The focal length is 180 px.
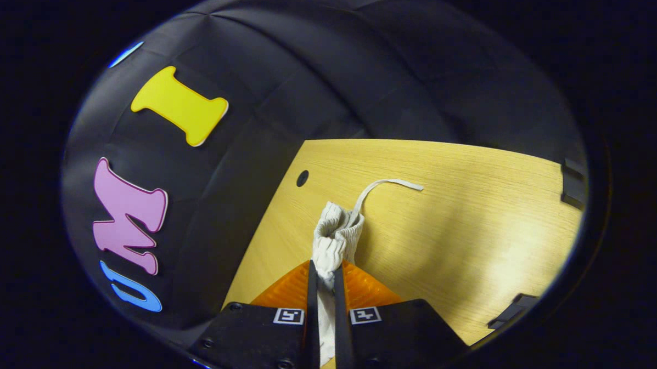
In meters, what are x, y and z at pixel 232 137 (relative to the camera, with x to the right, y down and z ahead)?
(-0.279, -0.159, 0.445)

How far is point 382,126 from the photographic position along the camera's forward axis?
60.5 centimetres

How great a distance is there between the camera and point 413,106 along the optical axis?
19.66 inches

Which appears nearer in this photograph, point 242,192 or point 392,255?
point 392,255

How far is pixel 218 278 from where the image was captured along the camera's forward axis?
48.7 cm

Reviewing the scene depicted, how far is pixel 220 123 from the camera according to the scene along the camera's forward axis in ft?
1.332

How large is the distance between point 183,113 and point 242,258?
596mm

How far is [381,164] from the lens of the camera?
32.6 cm

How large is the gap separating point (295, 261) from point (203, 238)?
0.337 metres

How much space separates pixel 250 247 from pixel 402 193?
54.4cm

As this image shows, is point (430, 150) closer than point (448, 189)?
No

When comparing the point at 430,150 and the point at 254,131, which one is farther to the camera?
the point at 254,131

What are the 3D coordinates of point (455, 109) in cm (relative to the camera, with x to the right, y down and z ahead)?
(43.6, -29.2, 43.2)

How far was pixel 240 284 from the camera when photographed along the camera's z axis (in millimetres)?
487

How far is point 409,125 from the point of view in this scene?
21.90 inches

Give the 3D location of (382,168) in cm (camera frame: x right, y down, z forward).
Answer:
(10.3, -3.5, 32.0)

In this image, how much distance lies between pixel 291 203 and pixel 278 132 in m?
0.266

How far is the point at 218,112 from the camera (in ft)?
1.286

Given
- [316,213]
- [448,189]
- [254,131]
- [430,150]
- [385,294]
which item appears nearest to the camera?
[385,294]

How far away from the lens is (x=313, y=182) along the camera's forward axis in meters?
0.457

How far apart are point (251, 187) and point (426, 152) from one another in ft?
1.623

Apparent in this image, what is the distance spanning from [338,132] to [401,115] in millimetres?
247

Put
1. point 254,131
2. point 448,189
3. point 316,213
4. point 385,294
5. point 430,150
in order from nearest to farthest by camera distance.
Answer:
point 385,294
point 448,189
point 430,150
point 316,213
point 254,131
